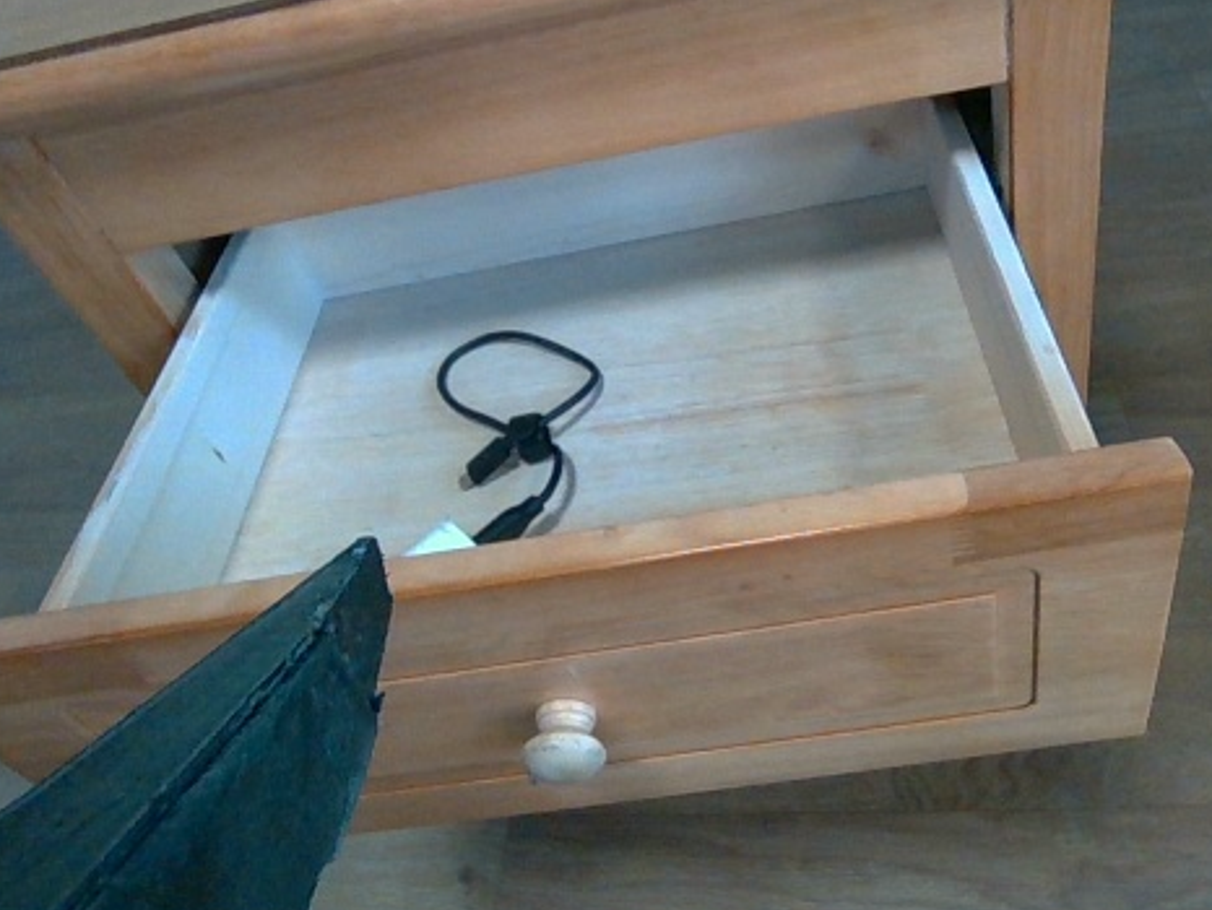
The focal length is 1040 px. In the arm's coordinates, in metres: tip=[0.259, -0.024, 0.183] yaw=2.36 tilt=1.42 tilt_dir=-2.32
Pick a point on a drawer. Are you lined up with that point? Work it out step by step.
Drawer: pixel (916, 630)
Where the gripper would land if lowered straight down: below the picture
Gap right in the picture: about 0.012 m
Gap up in the picture: about 0.116 m
Picture right, in the arm's axes = (cos(yaw), sin(yaw)) = (cos(2.36), sin(2.36)) = (-0.710, 0.704)
Picture up, in the arm's axes = (-sin(yaw), cos(yaw)) = (-0.704, -0.710)
Move = gap right * picture right + gap up * picture up = 0.012 * (-0.710, 0.704) + 0.116 * (-0.704, -0.710) = (-0.090, -0.074) m
Goal = tip + move = (0.259, -0.024) + (-0.090, -0.074) = (0.169, -0.098) m
Length of the move = sqrt((-0.090)^2 + (-0.074)^2) = 0.117 m
Lined up (within 0.02 m)? 0.117 >= 0.02, so no
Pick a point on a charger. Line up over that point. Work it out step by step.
Charger: pixel (513, 425)
Where the gripper would land if lowered straight down: below the picture
Gap right in the picture: about -0.143 m
Gap up in the picture: about 0.261 m
Picture right, in the arm's axes = (cos(yaw), sin(yaw)) = (cos(2.36), sin(2.36)) = (-0.710, 0.704)
Picture up, in the arm's axes = (-sin(yaw), cos(yaw)) = (-0.704, -0.710)
Move = gap right * picture right + gap up * picture up = -0.143 * (-0.710, 0.704) + 0.261 * (-0.704, -0.710) = (-0.082, -0.286) m
Goal = tip + move = (0.259, -0.024) + (-0.082, -0.286) = (0.177, -0.310) m
Length of the move = sqrt((-0.082)^2 + (-0.286)^2) = 0.298 m
Lined up already (within 0.02 m)? 0.298 >= 0.02, so no
